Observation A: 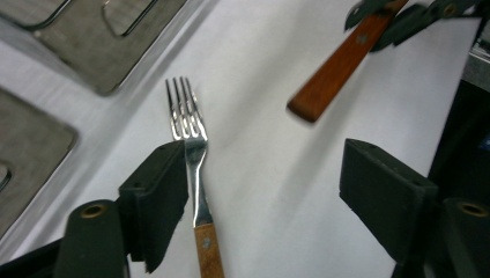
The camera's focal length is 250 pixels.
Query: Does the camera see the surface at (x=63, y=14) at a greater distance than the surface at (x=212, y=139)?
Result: no
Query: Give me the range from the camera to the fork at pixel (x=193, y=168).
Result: 181 mm
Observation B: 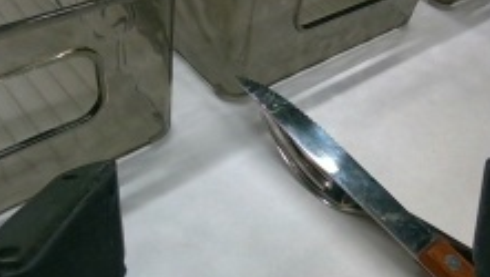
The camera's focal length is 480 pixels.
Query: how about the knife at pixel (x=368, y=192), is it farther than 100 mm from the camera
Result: yes
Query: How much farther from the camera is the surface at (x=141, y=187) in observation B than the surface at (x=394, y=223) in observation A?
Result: 125 mm
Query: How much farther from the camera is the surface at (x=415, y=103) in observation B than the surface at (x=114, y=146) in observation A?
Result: 72 mm
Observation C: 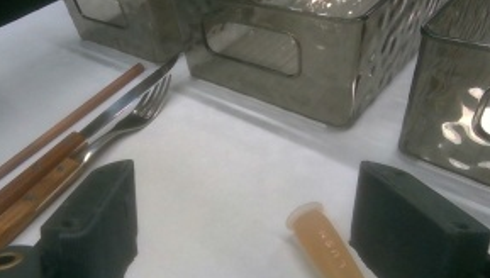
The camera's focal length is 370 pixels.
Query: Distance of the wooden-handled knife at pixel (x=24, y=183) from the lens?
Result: 224 mm
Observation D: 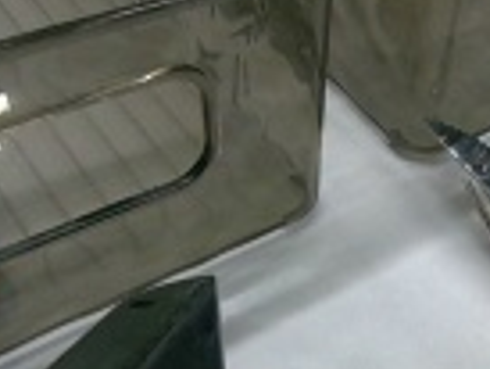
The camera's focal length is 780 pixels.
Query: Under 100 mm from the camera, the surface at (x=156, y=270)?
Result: no
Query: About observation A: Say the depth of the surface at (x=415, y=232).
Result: 67 mm
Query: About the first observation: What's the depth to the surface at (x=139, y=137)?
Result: 186 mm
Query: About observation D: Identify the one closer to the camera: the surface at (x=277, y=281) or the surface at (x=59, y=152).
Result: the surface at (x=277, y=281)
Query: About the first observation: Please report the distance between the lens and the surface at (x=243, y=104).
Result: 198 mm
